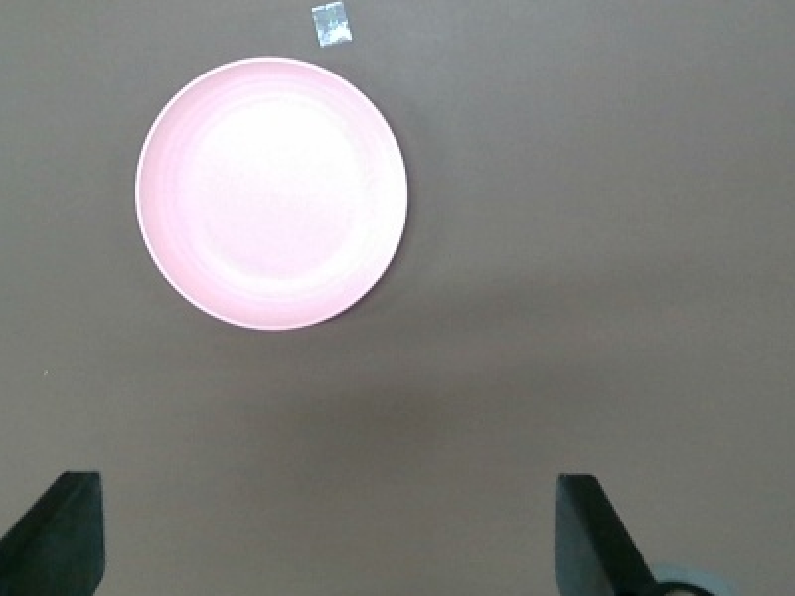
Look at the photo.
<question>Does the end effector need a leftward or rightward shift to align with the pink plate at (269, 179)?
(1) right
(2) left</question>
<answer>2</answer>
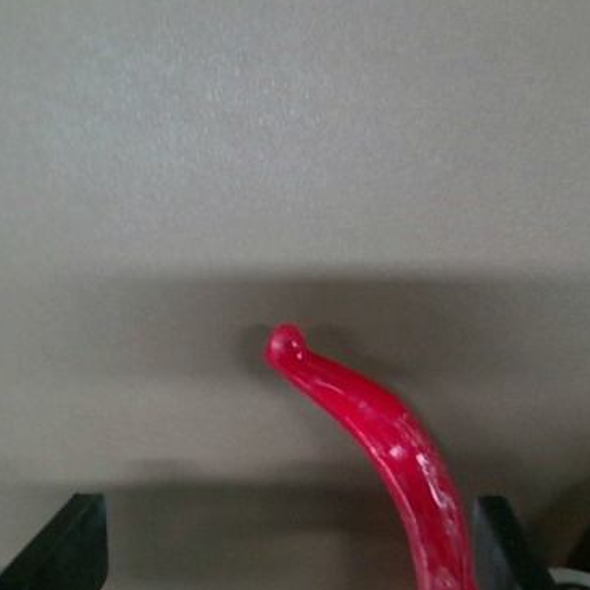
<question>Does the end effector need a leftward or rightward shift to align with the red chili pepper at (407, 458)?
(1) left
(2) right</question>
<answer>2</answer>
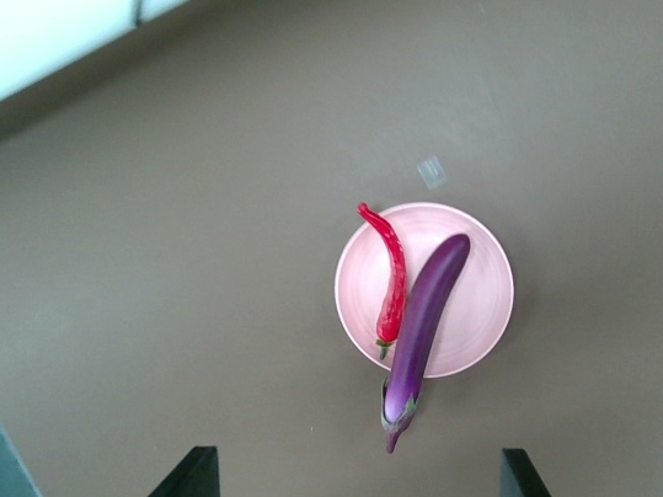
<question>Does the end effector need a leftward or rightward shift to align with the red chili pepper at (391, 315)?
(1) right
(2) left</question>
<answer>1</answer>
